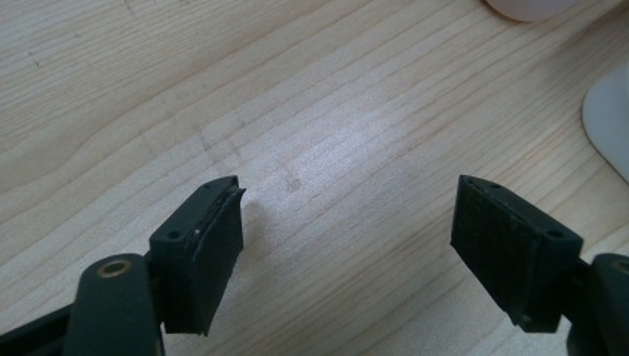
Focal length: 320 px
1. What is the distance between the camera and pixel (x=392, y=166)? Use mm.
approximately 125 mm
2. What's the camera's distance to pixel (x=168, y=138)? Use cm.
approximately 12.5 cm
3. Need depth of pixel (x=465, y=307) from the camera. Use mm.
approximately 114 mm
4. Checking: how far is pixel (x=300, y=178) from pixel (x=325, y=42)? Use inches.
approximately 2.4 in
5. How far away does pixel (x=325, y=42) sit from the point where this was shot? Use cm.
approximately 13.7 cm
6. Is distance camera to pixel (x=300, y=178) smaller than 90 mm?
no
